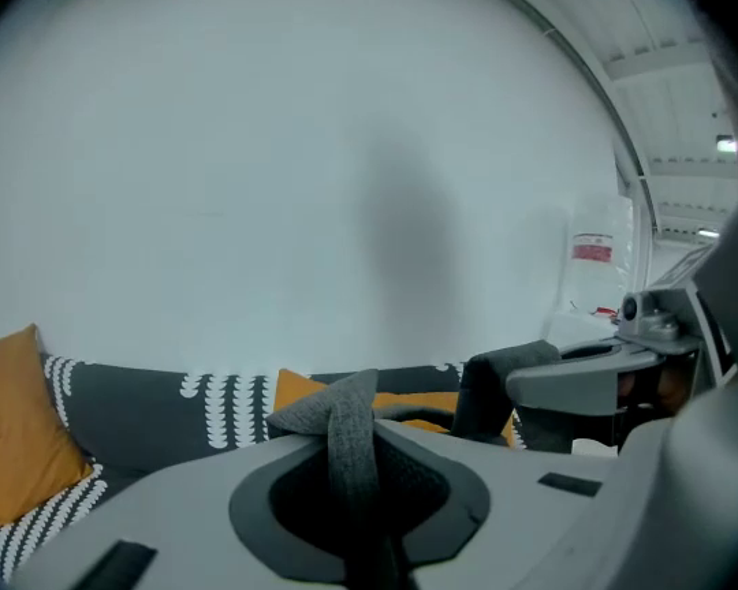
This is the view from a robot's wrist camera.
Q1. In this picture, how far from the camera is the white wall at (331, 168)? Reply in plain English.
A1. About 41.8 centimeters from the camera.

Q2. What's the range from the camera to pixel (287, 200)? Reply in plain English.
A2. The camera is 40.2 centimeters from pixel (287, 200).

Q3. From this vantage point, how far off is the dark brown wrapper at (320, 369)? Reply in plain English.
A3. I don't see a dark brown wrapper.

